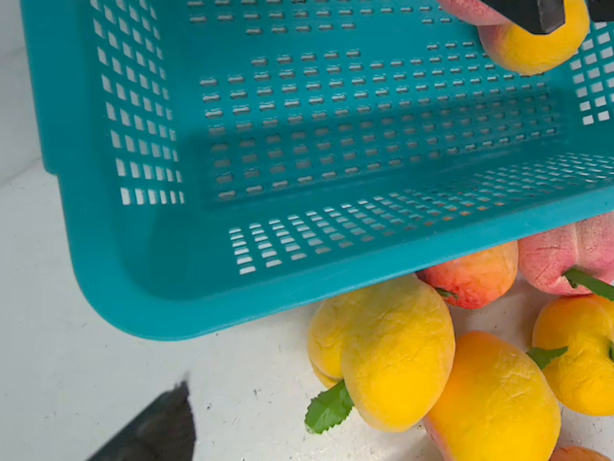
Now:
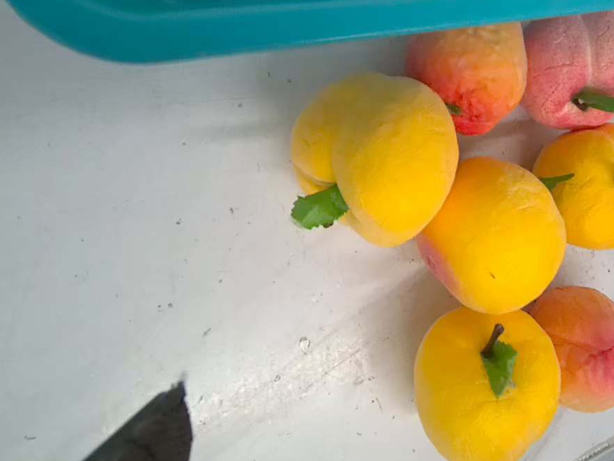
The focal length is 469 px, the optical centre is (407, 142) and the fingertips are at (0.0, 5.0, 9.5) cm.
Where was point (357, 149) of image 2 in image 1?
[362, 360]
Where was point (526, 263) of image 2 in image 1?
[520, 450]
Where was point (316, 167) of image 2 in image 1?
[328, 366]
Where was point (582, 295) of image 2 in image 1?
out of view
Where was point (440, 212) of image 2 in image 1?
[438, 400]
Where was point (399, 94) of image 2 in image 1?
[399, 303]
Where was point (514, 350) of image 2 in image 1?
out of view
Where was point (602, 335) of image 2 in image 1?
out of view
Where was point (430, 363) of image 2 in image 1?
out of view
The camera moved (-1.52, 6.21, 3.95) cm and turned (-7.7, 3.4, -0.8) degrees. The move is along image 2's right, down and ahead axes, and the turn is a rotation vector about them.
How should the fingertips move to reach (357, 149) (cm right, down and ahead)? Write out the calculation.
Match in image 1: (362, 360)
Lens distortion: small, but non-square pixels can throw off triangulation
Depth by eye ≈ 19.0 cm
Right of the camera = (x − centre x) × depth / focal length = (357 − 407) × 19.0 / 469 = -2.0 cm
Down from the camera = (y − centre y) × depth / focal length = (149 − 142) × 19.0 / 469 = 0.3 cm
From the fingertips = (right, down, depth) − fingertips = (-2.0, 0.3, 19.0) − (0.0, 5.0, 9.5) = (-2.0, -4.7, 9.5) cm
If I closed now, would that point be between the fingertips? no
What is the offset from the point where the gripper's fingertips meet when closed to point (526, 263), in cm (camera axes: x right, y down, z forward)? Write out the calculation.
Match in image 1: (520, 450)
Lens distortion: small, but non-square pixels can throw off triangulation
Depth by eye ≈ 22.5 cm
Right of the camera ≈ 5.7 cm
Down from the camera ≈ 5.4 cm
From the fingertips = (right, down, depth) − fingertips = (5.7, 5.4, 22.5) − (0.0, 5.0, 9.5) = (5.7, 0.4, 13.0) cm
If I closed now, would that point be between the fingertips? no
